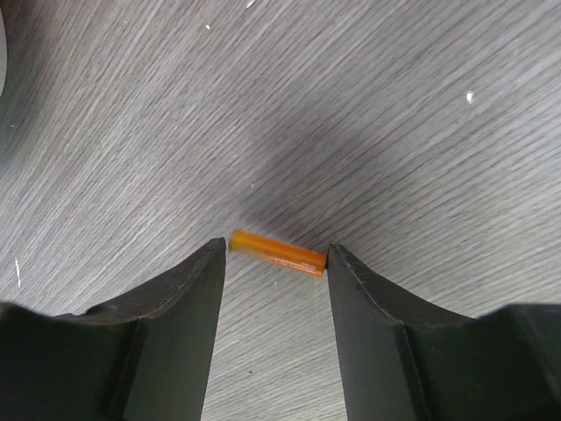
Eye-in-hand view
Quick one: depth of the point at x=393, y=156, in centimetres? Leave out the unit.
13.1
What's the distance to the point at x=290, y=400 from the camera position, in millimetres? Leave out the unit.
185
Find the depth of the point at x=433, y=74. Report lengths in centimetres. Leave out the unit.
11.8
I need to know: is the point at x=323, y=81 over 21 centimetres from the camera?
no
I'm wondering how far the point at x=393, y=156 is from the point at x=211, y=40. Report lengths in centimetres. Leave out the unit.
9.0
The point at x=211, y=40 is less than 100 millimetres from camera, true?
no
